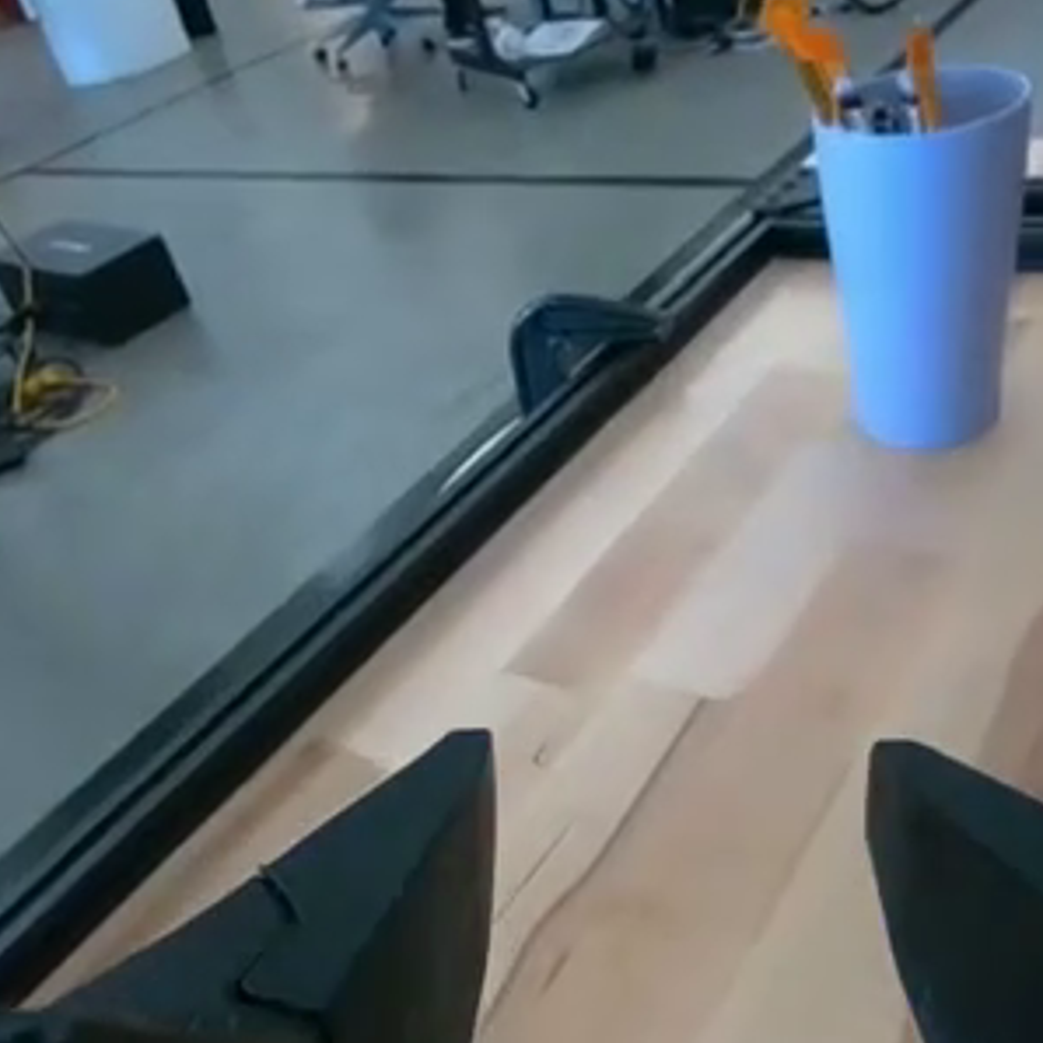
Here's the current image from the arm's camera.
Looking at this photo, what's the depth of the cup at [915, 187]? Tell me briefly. The distance from the camera to the cup at [915, 187] is 39.0 centimetres.
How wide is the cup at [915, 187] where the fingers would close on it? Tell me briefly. From the image, the width of the cup at [915, 187] is estimated at 6.7 centimetres.
